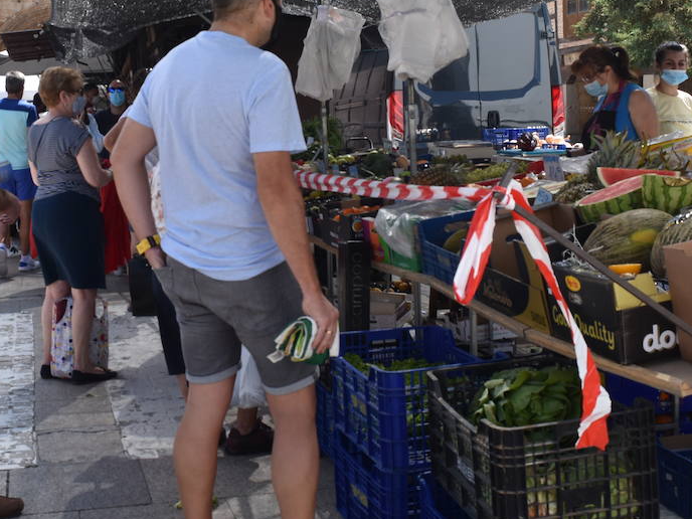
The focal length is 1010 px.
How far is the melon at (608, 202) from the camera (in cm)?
346.1
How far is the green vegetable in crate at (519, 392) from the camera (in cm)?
301.4
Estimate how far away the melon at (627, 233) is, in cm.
314.6
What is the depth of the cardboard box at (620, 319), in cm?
270.9
